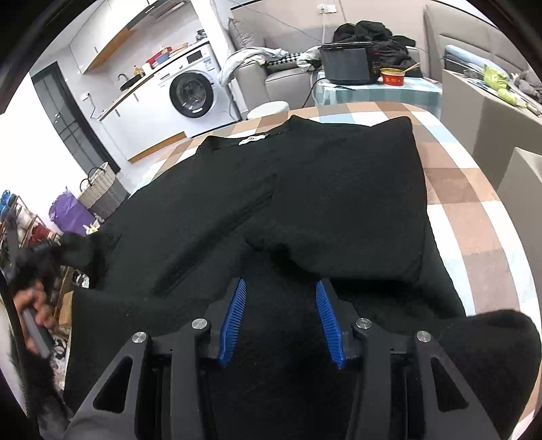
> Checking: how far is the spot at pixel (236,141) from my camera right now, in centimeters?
38.3 cm, roughly.
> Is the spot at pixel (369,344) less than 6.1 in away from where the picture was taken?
yes
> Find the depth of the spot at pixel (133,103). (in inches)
The depth is 65.8 in.
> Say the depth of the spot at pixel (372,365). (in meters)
That's 0.053 m.
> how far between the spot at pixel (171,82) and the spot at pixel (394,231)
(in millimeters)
~2232 mm
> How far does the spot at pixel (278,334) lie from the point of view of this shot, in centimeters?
13.8 cm or so.
